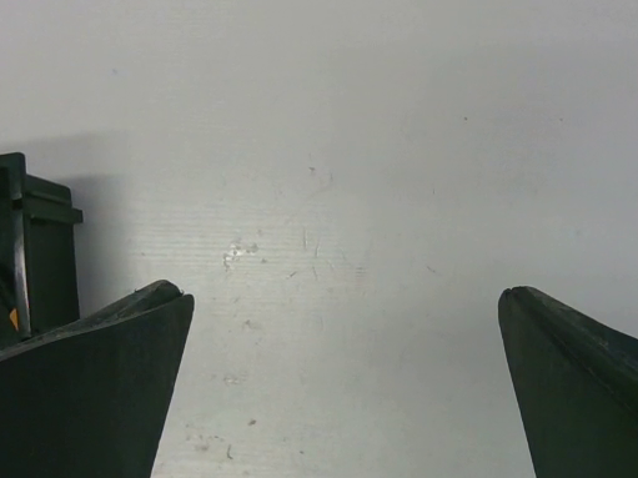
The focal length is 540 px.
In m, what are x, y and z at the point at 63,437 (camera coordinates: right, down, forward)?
(-0.041, 0.032, 0.090)

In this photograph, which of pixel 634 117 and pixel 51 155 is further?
pixel 51 155

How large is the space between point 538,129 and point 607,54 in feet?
0.275

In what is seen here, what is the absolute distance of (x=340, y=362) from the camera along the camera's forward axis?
1.353ft

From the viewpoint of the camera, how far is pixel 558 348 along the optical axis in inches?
4.21

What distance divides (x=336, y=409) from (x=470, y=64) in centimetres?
28.8

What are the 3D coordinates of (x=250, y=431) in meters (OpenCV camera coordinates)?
(-0.051, 0.145, 0.414)

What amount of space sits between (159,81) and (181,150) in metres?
0.060

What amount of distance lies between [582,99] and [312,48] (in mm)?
218

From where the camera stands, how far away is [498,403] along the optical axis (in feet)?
1.313

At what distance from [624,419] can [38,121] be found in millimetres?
471

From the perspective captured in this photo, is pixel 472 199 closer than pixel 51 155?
Yes

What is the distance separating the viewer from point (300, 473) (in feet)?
1.339

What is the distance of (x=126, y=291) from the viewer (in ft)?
1.410

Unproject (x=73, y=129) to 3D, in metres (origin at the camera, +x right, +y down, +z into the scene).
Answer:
(-0.196, -0.088, 0.443)

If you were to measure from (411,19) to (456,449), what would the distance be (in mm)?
336

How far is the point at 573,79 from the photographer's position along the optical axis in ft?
1.356

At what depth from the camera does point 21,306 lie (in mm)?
355

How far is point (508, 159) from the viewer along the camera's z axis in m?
0.413

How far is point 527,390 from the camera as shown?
0.421ft
